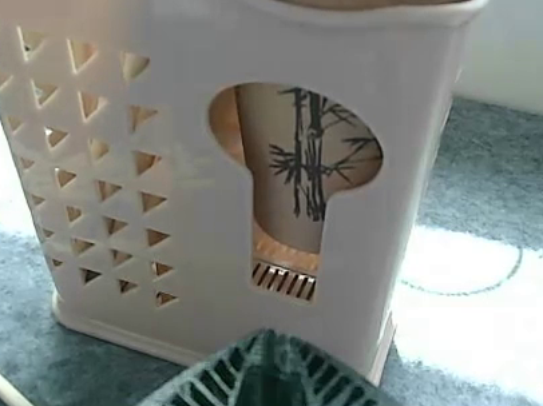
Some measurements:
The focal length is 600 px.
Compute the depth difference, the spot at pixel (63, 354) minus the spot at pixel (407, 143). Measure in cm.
9.3 cm

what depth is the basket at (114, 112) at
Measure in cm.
17.8 cm

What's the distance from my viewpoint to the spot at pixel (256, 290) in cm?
20.3 cm

